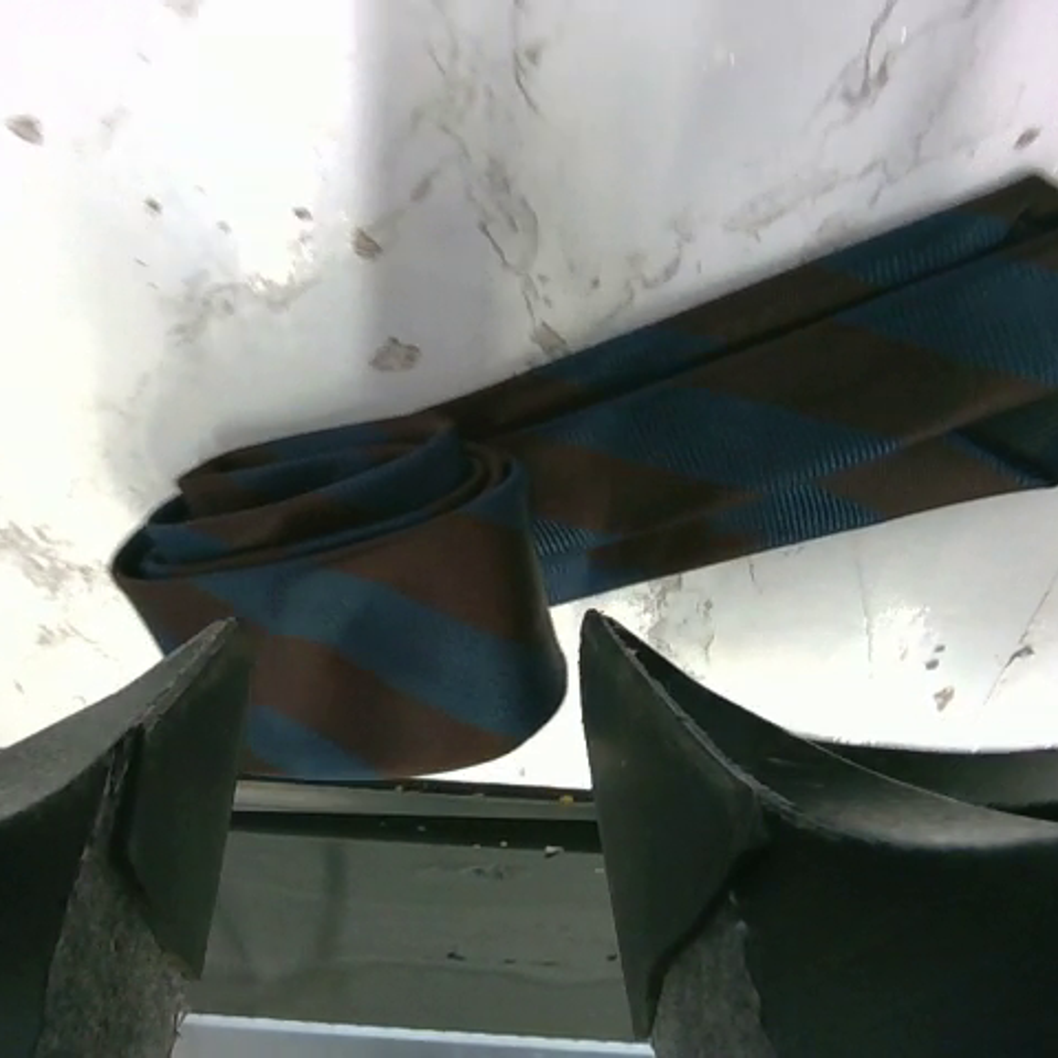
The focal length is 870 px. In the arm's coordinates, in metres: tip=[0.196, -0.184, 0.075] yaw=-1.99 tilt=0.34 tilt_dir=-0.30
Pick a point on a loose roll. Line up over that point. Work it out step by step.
Loose roll: at (366, 607)
Where the gripper would land: (417, 589)
Gap right in the picture ≈ -0.010 m
Gap up in the picture ≈ -0.004 m
Picture right, in the arm's axes = (cos(yaw), sin(yaw)) = (cos(-1.99), sin(-1.99)) = (-0.407, -0.913)
Picture up, in the arm's axes = (-sin(yaw), cos(yaw)) = (0.913, -0.407)
Move = gap right × picture right + gap up × picture up = -0.010 × (-0.407, -0.913) + (-0.004) × (0.913, -0.407) = (0.000, 0.011) m
New position = tip + move = (0.196, -0.184) + (0.000, 0.011) = (0.196, -0.173) m
Distance to move = √(0.000² + 0.011²) = 0.011 m
Lined up to begin with (within 0.02 m)? 0.011 < 0.02, so yes
